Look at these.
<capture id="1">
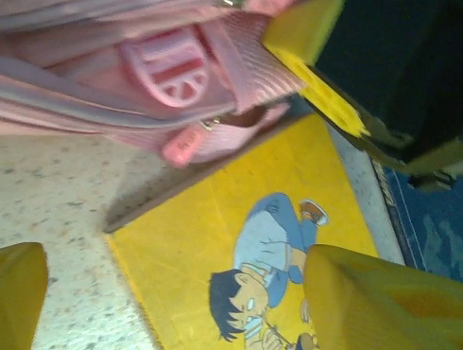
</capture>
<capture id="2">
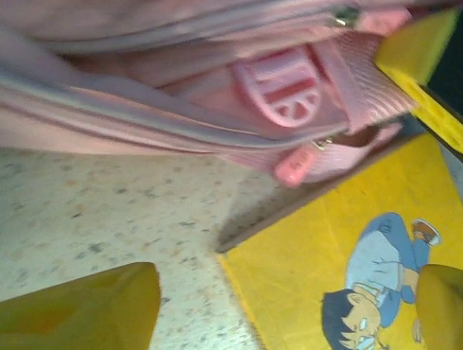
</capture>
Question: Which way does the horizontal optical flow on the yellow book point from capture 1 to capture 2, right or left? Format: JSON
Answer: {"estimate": "right"}

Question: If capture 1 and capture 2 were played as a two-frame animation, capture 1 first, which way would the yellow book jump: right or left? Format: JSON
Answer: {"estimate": "right"}

